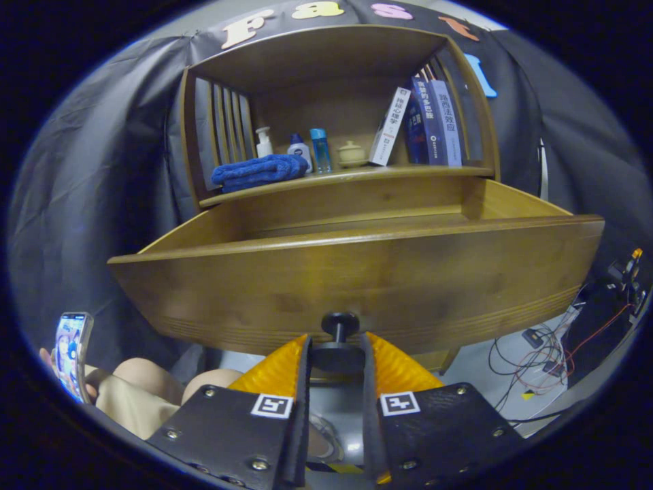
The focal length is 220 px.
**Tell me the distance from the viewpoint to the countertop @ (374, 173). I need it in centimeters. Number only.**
31.7

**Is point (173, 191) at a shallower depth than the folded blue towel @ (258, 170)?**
no

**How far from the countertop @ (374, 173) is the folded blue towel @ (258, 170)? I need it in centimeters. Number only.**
21.6

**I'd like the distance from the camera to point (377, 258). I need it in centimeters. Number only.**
13.2

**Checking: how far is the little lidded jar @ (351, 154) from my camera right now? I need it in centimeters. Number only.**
52.9

